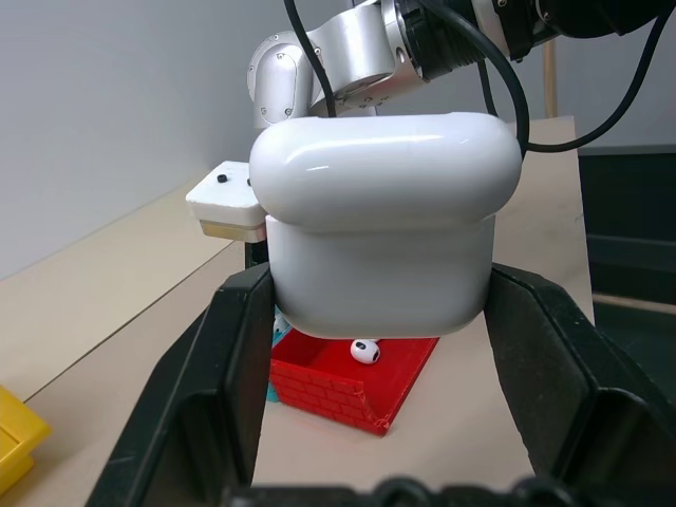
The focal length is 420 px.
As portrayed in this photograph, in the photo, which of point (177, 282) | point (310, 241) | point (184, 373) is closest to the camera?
point (184, 373)

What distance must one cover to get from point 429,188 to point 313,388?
0.546 ft

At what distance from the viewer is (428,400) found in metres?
0.21

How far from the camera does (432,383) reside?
0.22 m

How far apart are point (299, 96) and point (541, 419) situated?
0.25m

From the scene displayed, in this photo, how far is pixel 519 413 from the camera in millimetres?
79

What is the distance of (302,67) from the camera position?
270 millimetres

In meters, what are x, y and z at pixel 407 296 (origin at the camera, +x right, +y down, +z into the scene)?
(0.015, 0.009, 0.090)

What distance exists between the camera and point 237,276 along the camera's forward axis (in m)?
0.10

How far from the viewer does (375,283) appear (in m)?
0.09

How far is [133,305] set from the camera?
40.7 cm

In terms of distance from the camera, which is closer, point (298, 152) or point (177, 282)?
point (298, 152)

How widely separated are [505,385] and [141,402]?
0.07 meters

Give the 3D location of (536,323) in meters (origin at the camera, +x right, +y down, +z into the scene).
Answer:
(0.035, 0.012, 0.073)

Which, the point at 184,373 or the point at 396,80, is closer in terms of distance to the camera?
the point at 184,373

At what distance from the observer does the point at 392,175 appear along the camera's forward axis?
0.07 meters

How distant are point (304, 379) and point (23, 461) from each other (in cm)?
16.6

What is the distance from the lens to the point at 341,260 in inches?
3.43

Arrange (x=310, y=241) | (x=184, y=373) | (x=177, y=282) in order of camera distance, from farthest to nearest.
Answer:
(x=177, y=282), (x=310, y=241), (x=184, y=373)

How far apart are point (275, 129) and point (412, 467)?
16.4 centimetres

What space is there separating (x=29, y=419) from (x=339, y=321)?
229 millimetres

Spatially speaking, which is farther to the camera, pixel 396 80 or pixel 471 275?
pixel 396 80

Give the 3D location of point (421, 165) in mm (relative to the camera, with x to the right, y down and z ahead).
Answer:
(14, -16, 71)
